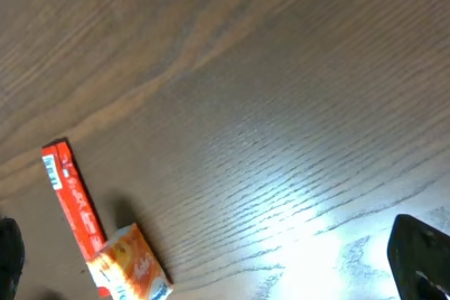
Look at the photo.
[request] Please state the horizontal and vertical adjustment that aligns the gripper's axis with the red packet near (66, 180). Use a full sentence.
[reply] Aligning the claw with the red packet near (66, 180) in gripper coordinates takes 4.9 in left and 4.8 in down.
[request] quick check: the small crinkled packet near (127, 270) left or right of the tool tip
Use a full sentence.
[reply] To bring the tool in line with the small crinkled packet near (127, 270), nudge it left.
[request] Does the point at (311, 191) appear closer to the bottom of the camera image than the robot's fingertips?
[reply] No.
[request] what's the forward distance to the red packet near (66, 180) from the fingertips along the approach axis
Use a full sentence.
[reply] For the fingertips to be even with the red packet near (66, 180), the arm must advance 8.3 in.
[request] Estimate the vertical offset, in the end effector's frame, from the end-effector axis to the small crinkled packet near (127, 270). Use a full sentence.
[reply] The gripper's vertical error to the small crinkled packet near (127, 270), expressed in its own frame, is 6.5 in down.
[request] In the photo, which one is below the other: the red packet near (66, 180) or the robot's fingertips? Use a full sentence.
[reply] In the photo, the robot's fingertips are below the red packet near (66, 180).
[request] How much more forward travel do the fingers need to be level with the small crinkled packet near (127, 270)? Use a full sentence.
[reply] In the gripper's forward direction, the gap from the tips to the small crinkled packet near (127, 270) measures 5.7 in.
